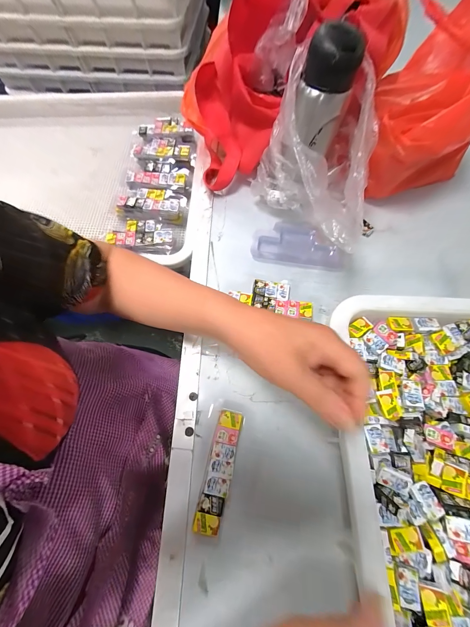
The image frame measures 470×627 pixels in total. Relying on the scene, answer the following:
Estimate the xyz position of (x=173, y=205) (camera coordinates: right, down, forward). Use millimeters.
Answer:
(-118, -206, 506)

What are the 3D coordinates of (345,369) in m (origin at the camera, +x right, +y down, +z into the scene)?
(0.085, 0.043, 0.204)

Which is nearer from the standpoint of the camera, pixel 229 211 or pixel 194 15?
pixel 229 211

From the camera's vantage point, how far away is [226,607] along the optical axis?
0.248m

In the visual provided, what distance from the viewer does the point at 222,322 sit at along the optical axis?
227 millimetres

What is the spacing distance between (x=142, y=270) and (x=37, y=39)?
2.892 ft

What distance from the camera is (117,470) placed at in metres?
0.292

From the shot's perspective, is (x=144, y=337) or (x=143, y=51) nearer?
(x=144, y=337)

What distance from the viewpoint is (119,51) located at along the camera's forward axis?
2.331ft

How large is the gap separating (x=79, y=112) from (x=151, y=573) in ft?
3.078

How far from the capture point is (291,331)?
8.25 inches

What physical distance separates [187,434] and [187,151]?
544 millimetres

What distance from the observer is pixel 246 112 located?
15.99 inches

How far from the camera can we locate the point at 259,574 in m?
0.260

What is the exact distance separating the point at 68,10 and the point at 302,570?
116.0cm

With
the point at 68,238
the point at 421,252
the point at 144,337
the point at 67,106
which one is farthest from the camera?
the point at 67,106

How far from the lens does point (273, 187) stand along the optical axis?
1.306 feet

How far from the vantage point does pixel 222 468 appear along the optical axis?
0.286 m

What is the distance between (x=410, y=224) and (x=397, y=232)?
0.095ft

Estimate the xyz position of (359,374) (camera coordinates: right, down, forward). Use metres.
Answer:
(0.095, 0.047, 0.203)

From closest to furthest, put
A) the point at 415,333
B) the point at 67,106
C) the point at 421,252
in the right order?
the point at 415,333 → the point at 421,252 → the point at 67,106

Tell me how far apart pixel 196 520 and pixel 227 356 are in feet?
0.571

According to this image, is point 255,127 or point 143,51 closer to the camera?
point 255,127
